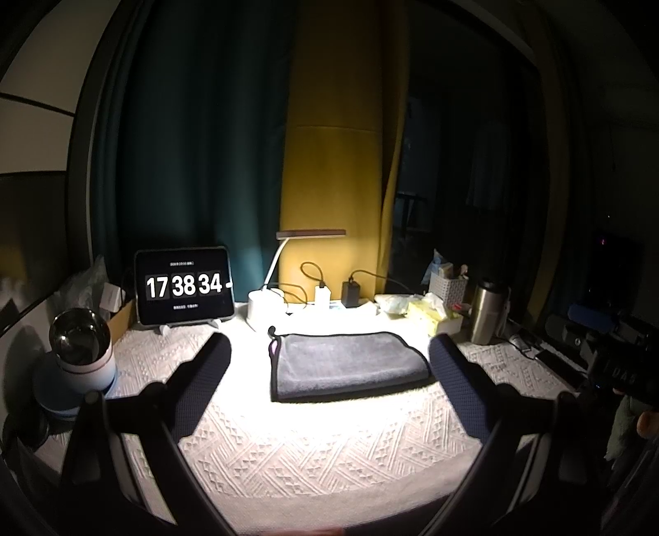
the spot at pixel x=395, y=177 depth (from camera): 24.2 in
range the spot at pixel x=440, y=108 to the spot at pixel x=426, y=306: 29.3 in
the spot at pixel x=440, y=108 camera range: 29.9 in
